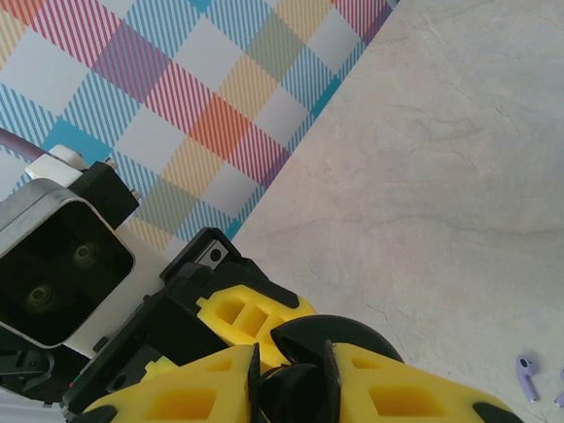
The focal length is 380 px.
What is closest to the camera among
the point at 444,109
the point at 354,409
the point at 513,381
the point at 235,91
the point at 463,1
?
the point at 354,409

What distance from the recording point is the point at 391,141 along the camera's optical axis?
0.530 m

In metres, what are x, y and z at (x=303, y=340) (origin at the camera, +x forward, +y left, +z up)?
(0.103, -0.006, -0.035)

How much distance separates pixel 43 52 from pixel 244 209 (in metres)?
0.415

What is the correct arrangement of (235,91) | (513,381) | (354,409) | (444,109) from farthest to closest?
(235,91) → (444,109) → (513,381) → (354,409)

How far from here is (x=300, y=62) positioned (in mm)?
722

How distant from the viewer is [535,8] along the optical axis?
0.458 metres

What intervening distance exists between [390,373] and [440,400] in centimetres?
1.1

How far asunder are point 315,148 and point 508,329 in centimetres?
42.6

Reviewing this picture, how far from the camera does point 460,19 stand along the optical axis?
547 mm

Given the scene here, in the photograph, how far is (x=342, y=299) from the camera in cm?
45.9

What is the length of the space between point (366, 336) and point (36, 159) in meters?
0.140

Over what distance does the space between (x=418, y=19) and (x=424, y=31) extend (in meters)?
0.040

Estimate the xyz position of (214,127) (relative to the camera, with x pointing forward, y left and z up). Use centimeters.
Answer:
(69.2, 12.1, 15.0)

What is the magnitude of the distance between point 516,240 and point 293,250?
303mm

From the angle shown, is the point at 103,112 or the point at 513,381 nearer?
the point at 513,381

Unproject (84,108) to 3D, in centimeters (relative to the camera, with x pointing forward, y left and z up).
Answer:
(59.3, 30.5, 15.9)

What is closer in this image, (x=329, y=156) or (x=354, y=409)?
(x=354, y=409)

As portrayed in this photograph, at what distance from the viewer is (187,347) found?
160mm

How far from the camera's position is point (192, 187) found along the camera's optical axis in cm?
71.2

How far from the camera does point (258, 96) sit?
0.708 metres

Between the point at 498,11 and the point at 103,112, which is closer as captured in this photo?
the point at 498,11

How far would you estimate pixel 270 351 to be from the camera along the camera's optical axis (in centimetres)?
12.5
